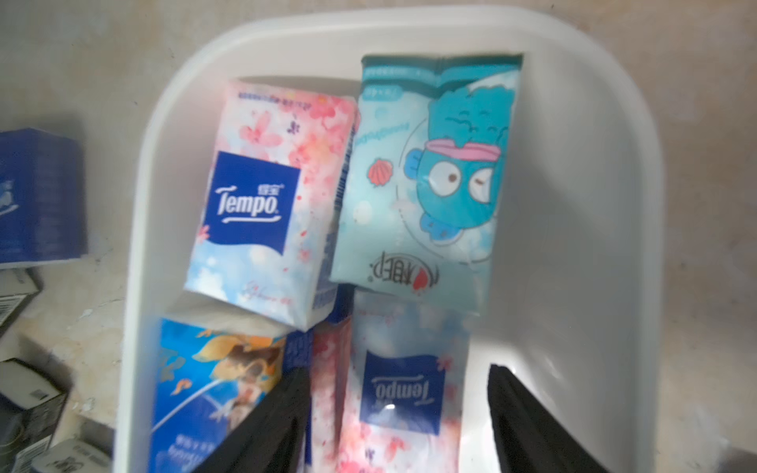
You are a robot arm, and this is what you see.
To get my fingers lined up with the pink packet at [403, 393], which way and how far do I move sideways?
Maybe 0.6 centimetres to the right.
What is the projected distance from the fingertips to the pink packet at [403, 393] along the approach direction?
Estimated 0.6 centimetres.
